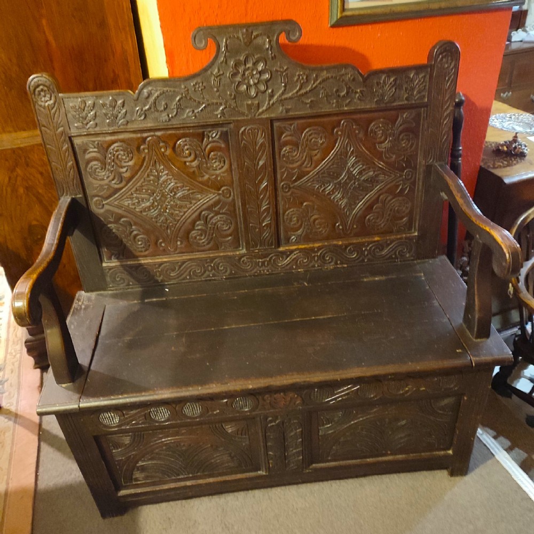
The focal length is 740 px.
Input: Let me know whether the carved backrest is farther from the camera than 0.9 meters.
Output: Yes
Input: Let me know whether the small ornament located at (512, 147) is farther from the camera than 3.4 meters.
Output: No
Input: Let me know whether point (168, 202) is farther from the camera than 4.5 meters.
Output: No
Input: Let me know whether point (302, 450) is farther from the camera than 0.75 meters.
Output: Yes
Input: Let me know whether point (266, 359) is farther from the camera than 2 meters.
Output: No
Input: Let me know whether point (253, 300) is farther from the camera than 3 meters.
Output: No
